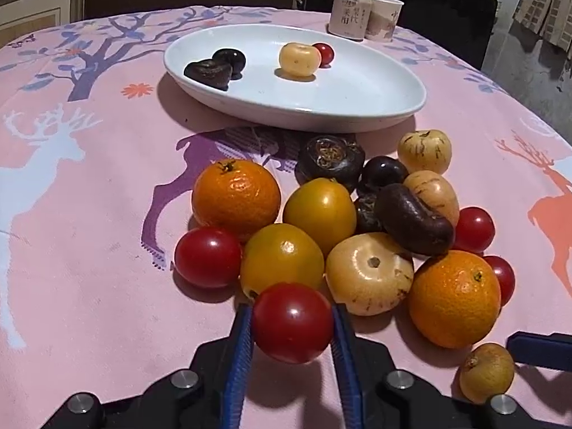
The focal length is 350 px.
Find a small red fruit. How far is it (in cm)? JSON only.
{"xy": [502, 269], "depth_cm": 16.2}
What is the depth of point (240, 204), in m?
0.160
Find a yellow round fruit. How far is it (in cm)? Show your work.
Position in the image: (282, 253)
Edge pixels: (241, 264), (321, 252)
Span in the image = √((321 - 241)² + (264 - 252)²) = 81 px
Real span ≈ 3.4 cm
Distance from the camera = focal length · real span / span in the image = 350 · 3.4 / 81 = 14.7 cm
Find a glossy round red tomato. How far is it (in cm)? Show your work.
Position in the image: (291, 317)
Edge pixels: (252, 323), (333, 323)
Span in the image = 333 - 252 = 81 px
Real span ≈ 2.7 cm
Distance from the camera = focal length · real span / span in the image = 350 · 2.7 / 81 = 11.7 cm
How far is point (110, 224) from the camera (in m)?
0.175
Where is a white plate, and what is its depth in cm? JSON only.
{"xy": [366, 92], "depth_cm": 33.7}
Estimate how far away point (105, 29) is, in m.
0.438
